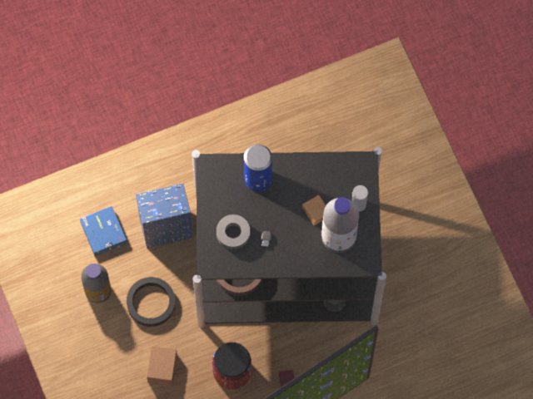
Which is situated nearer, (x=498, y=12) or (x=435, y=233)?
(x=435, y=233)

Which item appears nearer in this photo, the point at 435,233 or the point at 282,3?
the point at 435,233

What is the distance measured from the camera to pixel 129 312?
4.685 metres

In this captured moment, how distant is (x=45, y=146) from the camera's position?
5.469 m

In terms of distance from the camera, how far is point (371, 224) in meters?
4.417

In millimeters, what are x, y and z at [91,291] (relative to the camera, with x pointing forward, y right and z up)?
(4625, -355, -186)

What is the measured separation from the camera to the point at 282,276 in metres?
4.384

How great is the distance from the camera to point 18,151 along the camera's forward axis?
215.14 inches

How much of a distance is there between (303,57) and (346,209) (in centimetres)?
137.1

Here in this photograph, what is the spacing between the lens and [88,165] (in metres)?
4.801

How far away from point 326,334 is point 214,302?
0.239m

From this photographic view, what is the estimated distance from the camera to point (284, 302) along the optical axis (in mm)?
4698

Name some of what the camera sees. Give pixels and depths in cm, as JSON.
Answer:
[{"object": "box", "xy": [161, 365], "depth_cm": 462.5}, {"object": "bottle", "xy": [96, 283], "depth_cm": 459.8}]

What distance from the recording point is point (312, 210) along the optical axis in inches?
173.38

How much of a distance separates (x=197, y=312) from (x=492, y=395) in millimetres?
626

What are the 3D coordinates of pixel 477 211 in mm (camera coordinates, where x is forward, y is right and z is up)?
(4771, 441, -25)

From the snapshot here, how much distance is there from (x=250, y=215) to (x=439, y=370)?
0.554 meters

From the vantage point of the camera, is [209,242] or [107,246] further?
[107,246]
